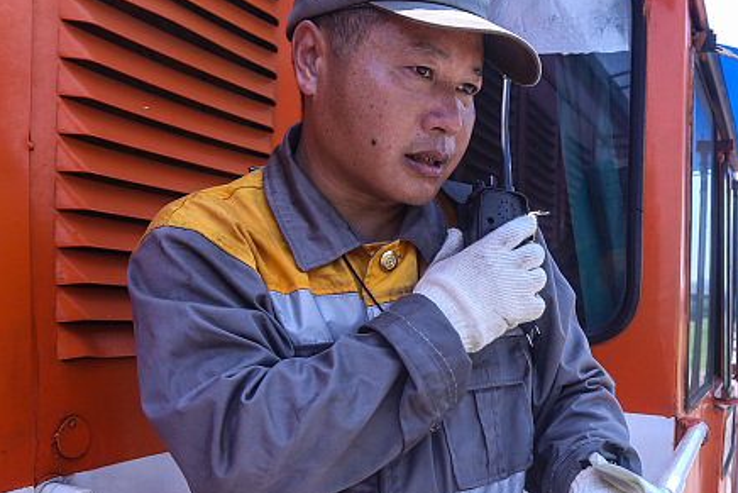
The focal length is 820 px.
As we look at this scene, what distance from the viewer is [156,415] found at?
1.18 m

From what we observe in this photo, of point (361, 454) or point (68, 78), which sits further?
point (68, 78)

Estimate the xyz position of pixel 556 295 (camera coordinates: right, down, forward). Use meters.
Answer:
(0.36, 0.09, 1.56)

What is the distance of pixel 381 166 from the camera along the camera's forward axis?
1407 mm

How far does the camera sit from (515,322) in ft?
4.28

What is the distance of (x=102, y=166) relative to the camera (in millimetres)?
1464

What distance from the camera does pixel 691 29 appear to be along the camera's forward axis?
243 cm

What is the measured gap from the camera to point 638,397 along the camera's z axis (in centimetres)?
218

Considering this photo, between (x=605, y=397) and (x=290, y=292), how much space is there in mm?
647

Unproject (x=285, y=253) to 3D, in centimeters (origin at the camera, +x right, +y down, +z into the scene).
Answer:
(-12, 2, 137)

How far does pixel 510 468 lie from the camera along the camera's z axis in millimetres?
1396

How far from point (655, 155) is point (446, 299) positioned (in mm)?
1207

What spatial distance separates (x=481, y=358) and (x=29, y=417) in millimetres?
675

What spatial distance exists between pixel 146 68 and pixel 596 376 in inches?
38.6

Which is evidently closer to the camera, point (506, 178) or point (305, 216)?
point (305, 216)

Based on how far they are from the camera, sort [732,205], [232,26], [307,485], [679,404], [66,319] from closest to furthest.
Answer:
[307,485]
[66,319]
[232,26]
[679,404]
[732,205]

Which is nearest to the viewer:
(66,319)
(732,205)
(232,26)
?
(66,319)

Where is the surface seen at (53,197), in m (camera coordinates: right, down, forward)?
(-0.45, -0.06, 1.39)

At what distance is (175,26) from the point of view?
1.62m

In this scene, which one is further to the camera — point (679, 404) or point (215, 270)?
point (679, 404)

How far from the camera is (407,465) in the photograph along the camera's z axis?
1.29m

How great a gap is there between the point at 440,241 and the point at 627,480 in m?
0.54

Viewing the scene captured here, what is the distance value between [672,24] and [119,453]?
5.73ft
